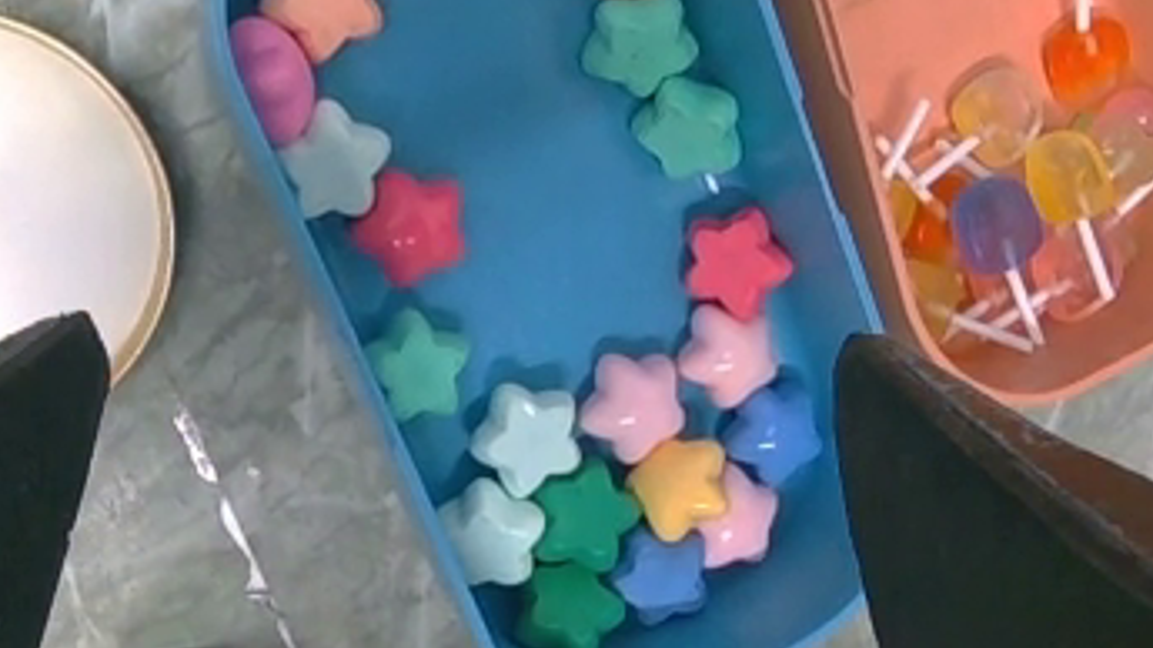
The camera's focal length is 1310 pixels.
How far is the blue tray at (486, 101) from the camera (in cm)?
26.5
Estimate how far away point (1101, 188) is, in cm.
30.7
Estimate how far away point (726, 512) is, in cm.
29.0
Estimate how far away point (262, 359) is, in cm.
27.1
